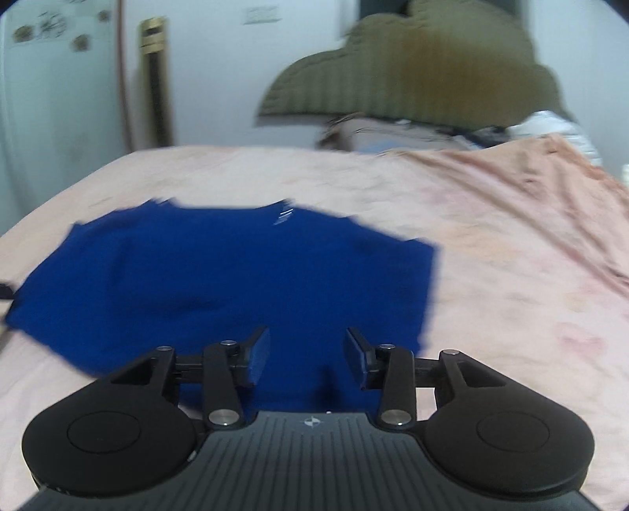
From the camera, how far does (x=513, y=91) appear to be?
3.737 ft

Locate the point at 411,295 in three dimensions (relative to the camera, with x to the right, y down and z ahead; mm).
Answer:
(89, 29, 248)

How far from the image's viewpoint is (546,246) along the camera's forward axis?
32.8cm

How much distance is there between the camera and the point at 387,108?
1267 mm

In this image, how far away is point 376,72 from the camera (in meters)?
1.156

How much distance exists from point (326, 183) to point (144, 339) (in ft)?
1.225

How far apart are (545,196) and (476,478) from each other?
61.4 cm

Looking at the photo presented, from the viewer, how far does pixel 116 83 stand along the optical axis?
1.075 metres

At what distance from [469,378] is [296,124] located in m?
1.464

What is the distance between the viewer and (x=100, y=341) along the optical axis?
0.667ft

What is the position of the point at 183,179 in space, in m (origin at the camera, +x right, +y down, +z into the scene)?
(-0.243, -0.160, 0.503)

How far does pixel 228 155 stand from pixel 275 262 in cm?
43.9

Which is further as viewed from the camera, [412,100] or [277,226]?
[412,100]

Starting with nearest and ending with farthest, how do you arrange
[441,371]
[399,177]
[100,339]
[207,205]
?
[441,371] < [100,339] < [207,205] < [399,177]

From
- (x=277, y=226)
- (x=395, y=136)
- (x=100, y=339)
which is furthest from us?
(x=395, y=136)

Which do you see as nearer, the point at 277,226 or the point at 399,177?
the point at 277,226

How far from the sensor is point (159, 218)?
0.368 m

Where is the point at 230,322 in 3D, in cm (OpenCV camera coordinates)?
(-6.3, 4.6, 21.8)

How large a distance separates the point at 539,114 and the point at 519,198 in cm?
42.2

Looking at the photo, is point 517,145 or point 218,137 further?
point 218,137

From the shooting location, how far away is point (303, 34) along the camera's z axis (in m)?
1.080

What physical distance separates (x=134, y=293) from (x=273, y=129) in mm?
1315

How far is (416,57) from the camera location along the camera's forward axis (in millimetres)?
1095
